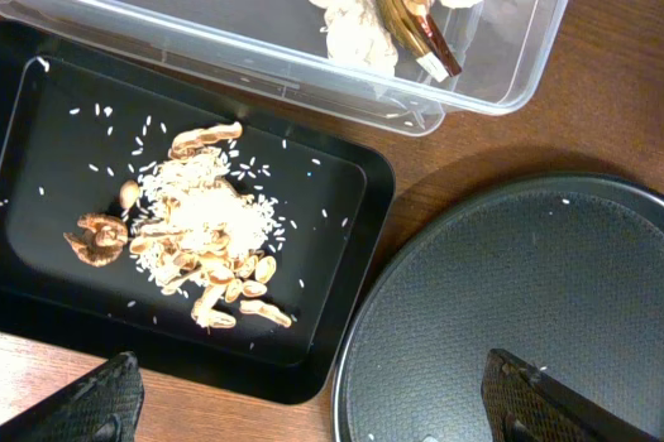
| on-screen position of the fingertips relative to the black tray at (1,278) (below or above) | below |
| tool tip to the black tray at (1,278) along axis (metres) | 0.174 |
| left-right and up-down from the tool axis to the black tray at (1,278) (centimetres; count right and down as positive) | (-22.5, 8.8) |
